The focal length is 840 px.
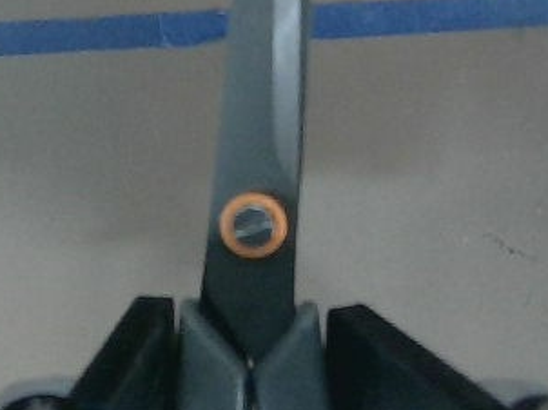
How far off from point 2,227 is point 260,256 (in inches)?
5.00

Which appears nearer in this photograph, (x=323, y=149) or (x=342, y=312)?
(x=342, y=312)

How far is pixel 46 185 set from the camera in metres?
0.237

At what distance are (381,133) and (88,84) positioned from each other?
0.082 meters

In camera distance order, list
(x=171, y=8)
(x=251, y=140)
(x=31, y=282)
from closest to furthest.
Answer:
(x=251, y=140) < (x=171, y=8) < (x=31, y=282)

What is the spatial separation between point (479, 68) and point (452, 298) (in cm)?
6.5

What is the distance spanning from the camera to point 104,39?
22.5cm

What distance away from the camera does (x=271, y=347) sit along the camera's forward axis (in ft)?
0.455

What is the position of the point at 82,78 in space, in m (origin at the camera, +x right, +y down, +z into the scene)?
(-0.053, -0.035, 0.229)

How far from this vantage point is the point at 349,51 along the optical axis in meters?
0.227

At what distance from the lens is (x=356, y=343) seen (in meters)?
0.138

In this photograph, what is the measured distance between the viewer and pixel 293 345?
0.137 metres

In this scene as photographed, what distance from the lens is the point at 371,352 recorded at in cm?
13.3

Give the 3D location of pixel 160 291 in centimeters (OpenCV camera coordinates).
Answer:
(-3.3, 2.5, 24.5)

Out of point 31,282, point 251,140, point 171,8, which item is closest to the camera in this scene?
point 251,140

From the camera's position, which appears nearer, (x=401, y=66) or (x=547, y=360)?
(x=401, y=66)

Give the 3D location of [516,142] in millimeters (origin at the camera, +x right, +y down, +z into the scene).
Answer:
(65, -17, 233)

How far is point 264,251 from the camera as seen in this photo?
5.46 inches

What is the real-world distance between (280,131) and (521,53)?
0.113 metres

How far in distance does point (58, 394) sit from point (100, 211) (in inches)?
5.36

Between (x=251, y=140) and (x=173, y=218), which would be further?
(x=173, y=218)

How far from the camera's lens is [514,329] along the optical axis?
0.810ft
